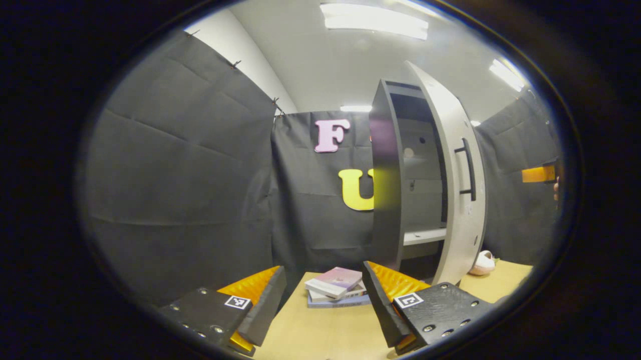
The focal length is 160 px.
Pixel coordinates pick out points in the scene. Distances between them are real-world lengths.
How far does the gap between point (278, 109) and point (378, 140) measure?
1.208 m

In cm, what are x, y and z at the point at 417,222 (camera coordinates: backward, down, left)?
(-65.2, 22.8, -47.4)

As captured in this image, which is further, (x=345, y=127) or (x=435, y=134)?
(x=345, y=127)

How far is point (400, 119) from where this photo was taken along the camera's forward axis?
2.408 ft

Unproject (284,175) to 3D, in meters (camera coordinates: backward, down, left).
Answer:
(-1.089, -0.050, 0.248)

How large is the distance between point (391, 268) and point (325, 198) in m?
0.695

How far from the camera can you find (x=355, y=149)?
1.153 metres

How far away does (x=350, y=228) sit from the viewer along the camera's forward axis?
3.152ft

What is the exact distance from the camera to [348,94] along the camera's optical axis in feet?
7.762

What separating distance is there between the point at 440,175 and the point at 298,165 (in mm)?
926

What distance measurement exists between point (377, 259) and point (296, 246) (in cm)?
58.4

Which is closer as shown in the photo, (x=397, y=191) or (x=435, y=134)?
(x=397, y=191)

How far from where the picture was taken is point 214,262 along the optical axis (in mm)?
524

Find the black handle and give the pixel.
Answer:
[470, 166]

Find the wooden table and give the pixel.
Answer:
(320, 330)

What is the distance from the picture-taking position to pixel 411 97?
495 millimetres

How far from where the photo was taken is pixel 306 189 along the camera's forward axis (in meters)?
1.067

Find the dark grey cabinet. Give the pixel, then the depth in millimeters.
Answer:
(385, 200), 544 millimeters

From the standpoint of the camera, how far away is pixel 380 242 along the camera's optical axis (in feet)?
1.817

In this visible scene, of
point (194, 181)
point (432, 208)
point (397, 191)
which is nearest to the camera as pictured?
point (397, 191)
